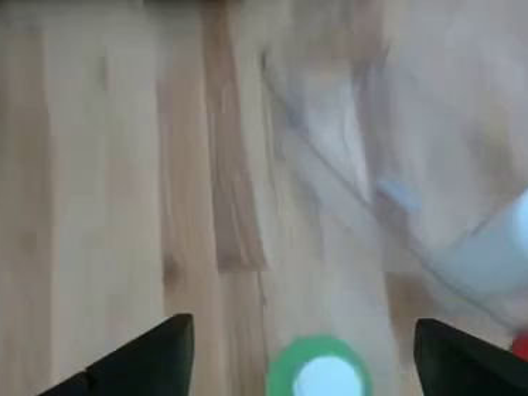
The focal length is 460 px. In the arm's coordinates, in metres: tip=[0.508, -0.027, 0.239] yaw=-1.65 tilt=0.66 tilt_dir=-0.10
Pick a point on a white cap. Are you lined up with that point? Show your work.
White cap: pixel (327, 388)
Spot straight below the gripper: (272, 379)
Error right in the image ≈ 0.017 m
Error up in the image ≈ -0.010 m
Image right, in the arm's axes = (cos(yaw), sin(yaw)) = (cos(-1.65), sin(-1.65)) = (-0.079, -0.997)
Image up, in the arm's axes = (-sin(yaw), cos(yaw)) = (0.997, -0.079)
Move = error right · image right + error up · image up = 0.017 · (-0.079, -0.997) + (-0.010) · (0.997, -0.079) = (-0.011, -0.016) m
New position = tip + move = (0.508, -0.027) + (-0.011, -0.016) = (0.497, -0.043) m
Length of the move = √((-0.011)² + (-0.016)²) = 0.019 m
Lined up (within 0.02 m)? 0.019 < 0.02, so yes
